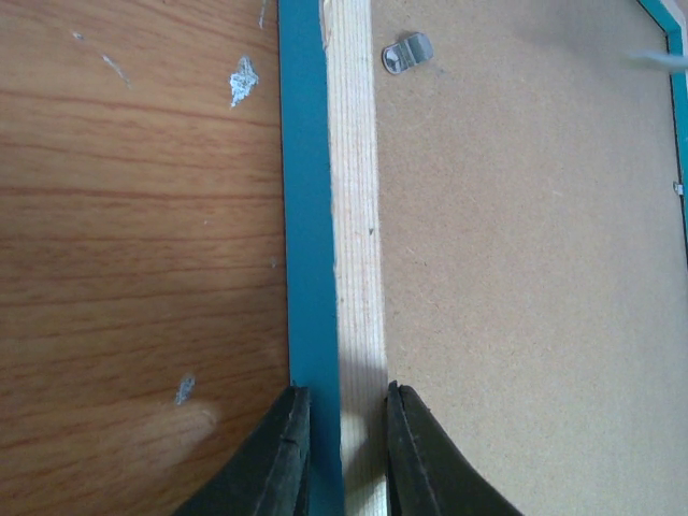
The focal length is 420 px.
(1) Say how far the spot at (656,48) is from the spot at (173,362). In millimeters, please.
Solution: Approximately 343 millimeters
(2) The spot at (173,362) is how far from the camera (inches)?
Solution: Approximately 3.3 inches
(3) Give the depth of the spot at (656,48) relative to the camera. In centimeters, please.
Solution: Approximately 27.2 centimeters
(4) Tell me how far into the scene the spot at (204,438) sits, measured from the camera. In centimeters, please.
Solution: Approximately 8.8 centimeters
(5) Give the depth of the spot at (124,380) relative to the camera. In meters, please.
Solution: Approximately 0.079 meters
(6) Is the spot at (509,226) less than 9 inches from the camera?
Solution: Yes
